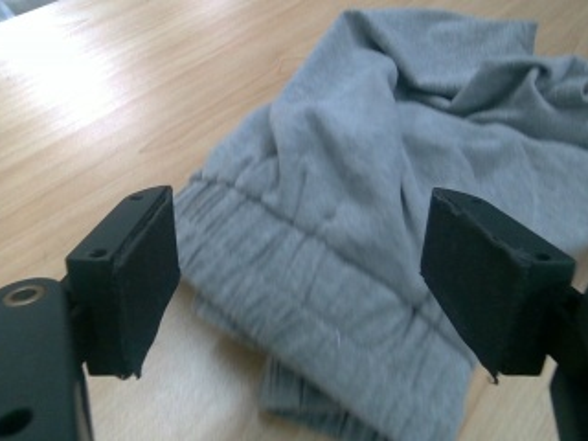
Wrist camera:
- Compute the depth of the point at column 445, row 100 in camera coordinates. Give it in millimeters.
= 273
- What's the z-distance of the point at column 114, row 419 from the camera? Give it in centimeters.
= 17.1
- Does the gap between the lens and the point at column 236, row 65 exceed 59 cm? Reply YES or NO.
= NO
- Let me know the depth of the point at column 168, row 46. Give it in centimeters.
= 32.2
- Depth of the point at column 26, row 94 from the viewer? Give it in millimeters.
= 282
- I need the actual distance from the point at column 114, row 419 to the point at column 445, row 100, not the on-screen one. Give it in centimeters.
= 26.7
